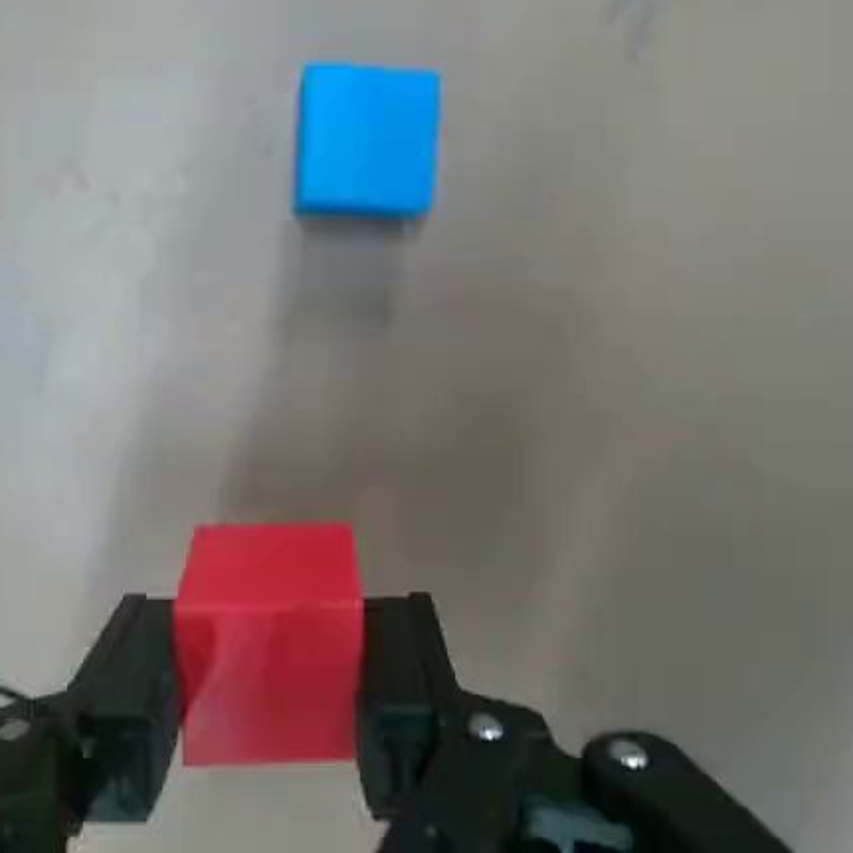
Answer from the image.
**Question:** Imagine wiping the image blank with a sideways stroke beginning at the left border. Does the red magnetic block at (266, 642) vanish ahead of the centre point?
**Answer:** yes

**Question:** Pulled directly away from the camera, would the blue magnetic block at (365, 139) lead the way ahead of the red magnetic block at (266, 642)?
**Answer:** yes

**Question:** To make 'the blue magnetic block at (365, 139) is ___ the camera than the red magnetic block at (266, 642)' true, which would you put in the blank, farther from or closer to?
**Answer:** farther from

